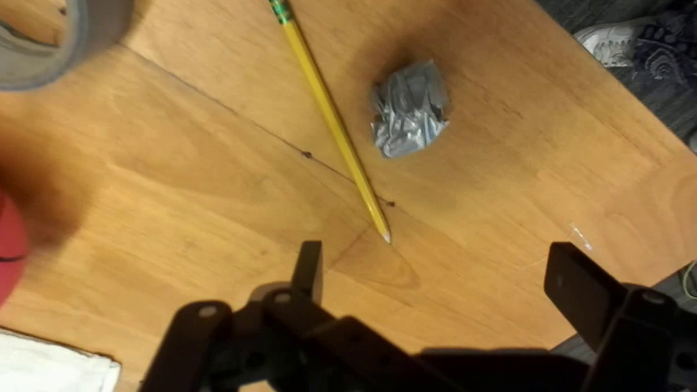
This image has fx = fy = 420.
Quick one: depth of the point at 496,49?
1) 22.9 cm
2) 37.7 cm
1) 22.9 cm

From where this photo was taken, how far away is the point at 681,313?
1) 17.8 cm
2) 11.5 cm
2) 11.5 cm

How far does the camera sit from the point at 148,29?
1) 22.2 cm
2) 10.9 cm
1) 22.2 cm

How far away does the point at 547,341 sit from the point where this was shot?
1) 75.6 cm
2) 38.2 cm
2) 38.2 cm

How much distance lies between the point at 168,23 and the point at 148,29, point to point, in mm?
11 mm.

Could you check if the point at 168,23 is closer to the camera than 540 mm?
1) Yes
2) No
1) Yes

